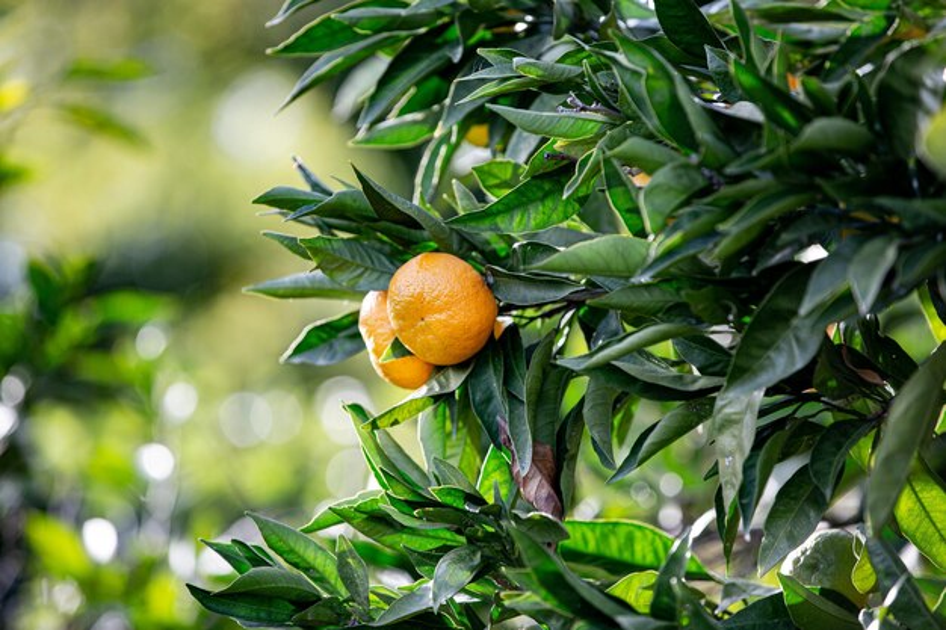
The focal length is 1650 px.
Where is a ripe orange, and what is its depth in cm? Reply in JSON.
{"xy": [442, 308], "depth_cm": 90.5}
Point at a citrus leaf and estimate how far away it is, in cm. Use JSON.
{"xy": [522, 209], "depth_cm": 91.8}
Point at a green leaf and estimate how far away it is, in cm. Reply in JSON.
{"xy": [620, 547], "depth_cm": 99.0}
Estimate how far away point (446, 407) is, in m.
0.994
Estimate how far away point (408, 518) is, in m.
0.919
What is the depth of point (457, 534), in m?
0.938
